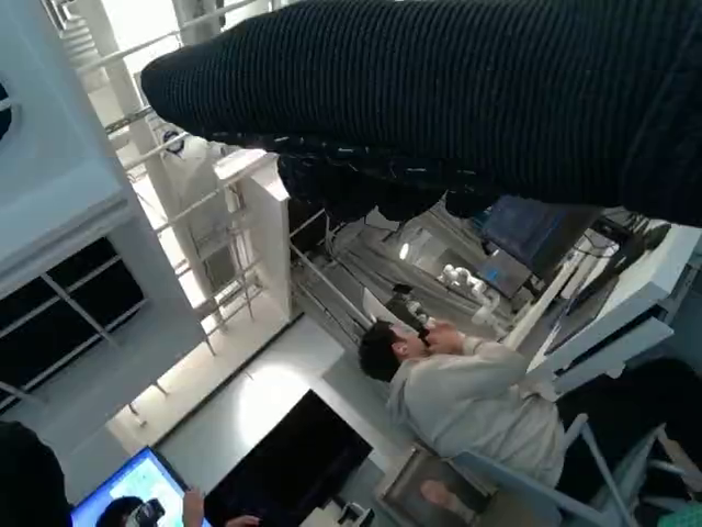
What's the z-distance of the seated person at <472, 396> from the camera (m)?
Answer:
1.26
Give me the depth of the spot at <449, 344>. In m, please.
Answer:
1.43
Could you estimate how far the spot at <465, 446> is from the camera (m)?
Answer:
1.28
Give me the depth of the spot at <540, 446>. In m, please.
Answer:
1.26
